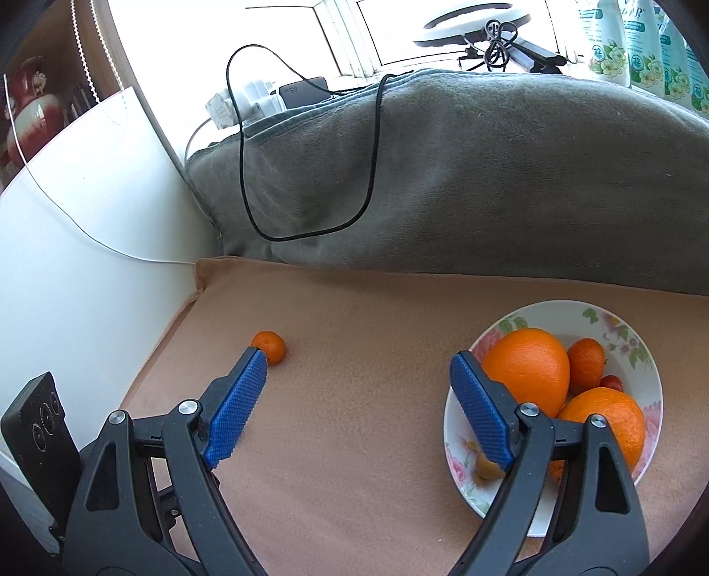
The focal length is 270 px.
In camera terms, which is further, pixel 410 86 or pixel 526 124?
pixel 410 86

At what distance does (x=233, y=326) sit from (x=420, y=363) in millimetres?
248

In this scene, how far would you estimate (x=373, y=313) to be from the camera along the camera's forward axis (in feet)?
0.900

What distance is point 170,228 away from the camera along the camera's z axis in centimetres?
36.3

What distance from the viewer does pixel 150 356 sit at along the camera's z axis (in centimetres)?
34.2

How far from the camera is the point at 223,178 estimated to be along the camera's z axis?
0.315m

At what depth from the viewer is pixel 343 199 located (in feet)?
0.809

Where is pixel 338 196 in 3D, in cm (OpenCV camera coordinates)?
(-1.6, -7.8, 24.5)

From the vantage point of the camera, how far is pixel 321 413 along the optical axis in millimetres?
218

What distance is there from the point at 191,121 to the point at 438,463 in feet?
1.814

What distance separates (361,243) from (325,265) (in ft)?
0.230

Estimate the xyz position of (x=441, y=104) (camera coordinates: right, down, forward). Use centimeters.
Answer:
(5.7, -11.8, 15.0)

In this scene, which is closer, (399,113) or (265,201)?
(399,113)

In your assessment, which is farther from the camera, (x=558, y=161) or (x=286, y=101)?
(x=286, y=101)

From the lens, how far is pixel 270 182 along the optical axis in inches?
10.14

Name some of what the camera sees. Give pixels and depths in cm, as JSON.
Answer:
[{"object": "plate", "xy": [461, 448], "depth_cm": 14.1}]

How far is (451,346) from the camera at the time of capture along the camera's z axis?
220mm

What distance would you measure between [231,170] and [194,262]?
0.201 meters
